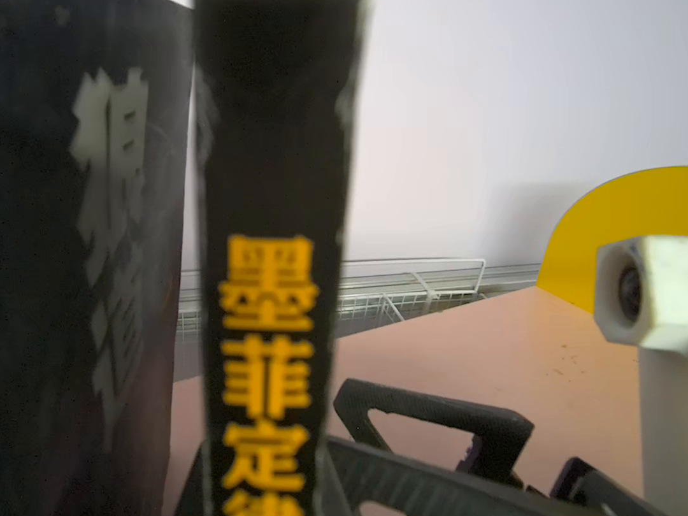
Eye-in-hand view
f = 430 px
am i right that the point at column 618, row 121 is further from camera than the point at column 430, row 8
yes
does the point at column 120, row 111 sit further than 5 inches away from the lens
no
what is distance of the point at column 244, row 467 to the camera
From the viewpoint of this photo, the point at column 244, row 467 is 2.2 inches away.
Checking: how far is the point at column 376, row 460 from my camera right now?
Seen from the camera, the point at column 376, row 460 lies at a depth of 4.5 inches.
distance from camera to the point at column 657, row 226?
Seen from the camera, the point at column 657, row 226 lies at a depth of 15.7 inches.
please estimate depth for the point at column 390, row 488
Measured from the camera, the point at column 390, row 488 is 4.4 inches away.
